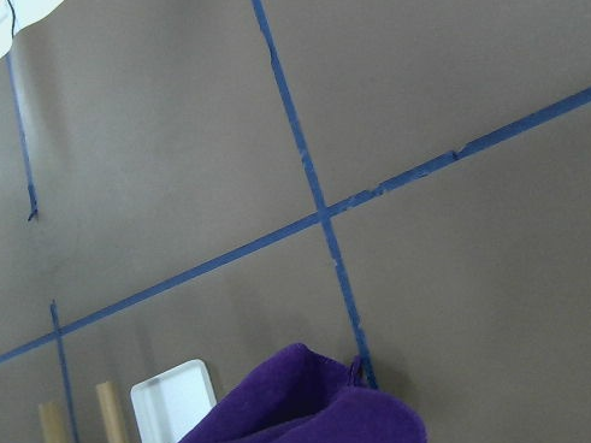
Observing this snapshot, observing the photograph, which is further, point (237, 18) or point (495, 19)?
point (237, 18)

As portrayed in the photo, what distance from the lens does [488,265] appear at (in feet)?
1.38

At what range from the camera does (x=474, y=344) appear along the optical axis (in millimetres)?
422

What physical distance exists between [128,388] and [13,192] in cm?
33.1

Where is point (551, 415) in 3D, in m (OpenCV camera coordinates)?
(0.183, 0.139, 0.389)

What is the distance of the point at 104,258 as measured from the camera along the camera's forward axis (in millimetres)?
665

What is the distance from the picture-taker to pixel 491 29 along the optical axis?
1.409ft

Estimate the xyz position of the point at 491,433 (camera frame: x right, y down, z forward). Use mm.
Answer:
(147, 160, 411)

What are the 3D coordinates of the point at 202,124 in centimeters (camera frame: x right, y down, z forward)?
(-9.7, -10.2, 59.1)

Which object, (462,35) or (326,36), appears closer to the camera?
(462,35)

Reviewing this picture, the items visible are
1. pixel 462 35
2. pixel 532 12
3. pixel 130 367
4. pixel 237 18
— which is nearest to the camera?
pixel 532 12

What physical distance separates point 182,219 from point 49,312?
0.824 ft

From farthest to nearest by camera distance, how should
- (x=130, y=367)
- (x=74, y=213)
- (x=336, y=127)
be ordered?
(x=74, y=213) → (x=130, y=367) → (x=336, y=127)

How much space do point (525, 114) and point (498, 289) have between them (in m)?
0.13

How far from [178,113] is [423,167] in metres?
0.29

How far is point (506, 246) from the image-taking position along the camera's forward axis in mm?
413

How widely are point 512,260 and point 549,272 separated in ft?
0.09

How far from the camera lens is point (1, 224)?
785mm

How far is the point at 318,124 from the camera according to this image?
1.680 ft

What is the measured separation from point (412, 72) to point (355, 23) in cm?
7.6

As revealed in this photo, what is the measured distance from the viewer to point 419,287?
449 mm

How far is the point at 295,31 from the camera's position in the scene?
0.53 metres
